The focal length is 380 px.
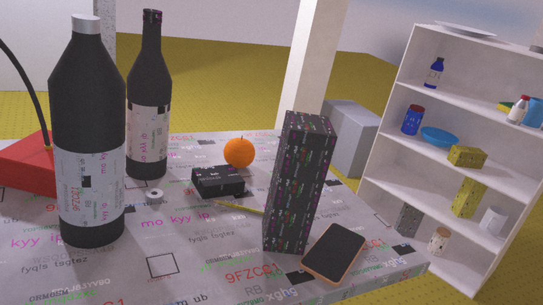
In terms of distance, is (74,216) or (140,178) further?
(140,178)

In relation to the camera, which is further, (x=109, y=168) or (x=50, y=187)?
(x=50, y=187)

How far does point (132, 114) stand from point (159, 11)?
178mm

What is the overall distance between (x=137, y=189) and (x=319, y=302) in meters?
0.371

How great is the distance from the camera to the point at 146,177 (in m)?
0.707

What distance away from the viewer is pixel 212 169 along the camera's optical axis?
73.5 cm

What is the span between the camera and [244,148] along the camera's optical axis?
0.782 metres

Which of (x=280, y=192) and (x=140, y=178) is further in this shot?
(x=140, y=178)

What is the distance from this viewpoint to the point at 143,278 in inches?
20.01

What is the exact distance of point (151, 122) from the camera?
65.9 cm

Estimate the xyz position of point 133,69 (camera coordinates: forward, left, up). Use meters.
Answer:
(0.631, 0.230, 0.139)

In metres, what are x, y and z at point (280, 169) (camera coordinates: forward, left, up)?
(0.541, -0.013, -0.024)

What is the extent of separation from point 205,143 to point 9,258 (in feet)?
1.532

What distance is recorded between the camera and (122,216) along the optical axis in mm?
559

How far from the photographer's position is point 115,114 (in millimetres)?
469

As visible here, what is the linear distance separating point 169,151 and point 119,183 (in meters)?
0.304

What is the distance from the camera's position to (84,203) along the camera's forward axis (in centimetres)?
50.1
